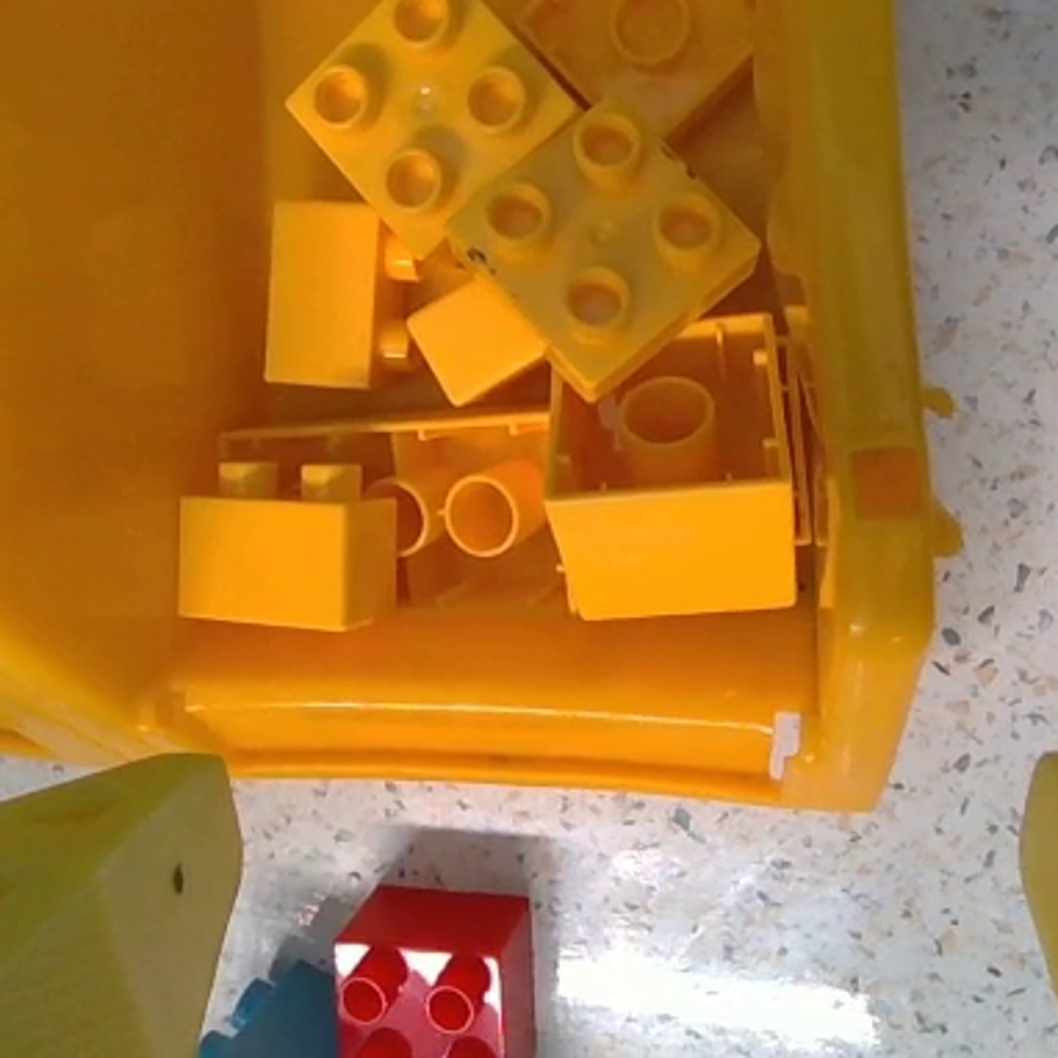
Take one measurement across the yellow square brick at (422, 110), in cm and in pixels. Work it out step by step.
True size ≈ 3.1 cm
Edge pixels: (352, 179), (508, 29)
Size in the image = √((508 − 352)² + (179 − 29)²) = 216 px
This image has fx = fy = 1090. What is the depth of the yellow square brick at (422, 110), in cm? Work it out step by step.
Distance from the camera = focal length × true size / size in the image = 1090 × 3.1 / 216 = 15.6 cm
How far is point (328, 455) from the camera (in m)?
0.18
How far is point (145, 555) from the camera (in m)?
0.16
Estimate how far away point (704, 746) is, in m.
0.16
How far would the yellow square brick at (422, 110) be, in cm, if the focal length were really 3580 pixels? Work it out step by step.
Distance from the camera = focal length × true size / size in the image = 3580 × 3.1 / 216 = 51.4 cm
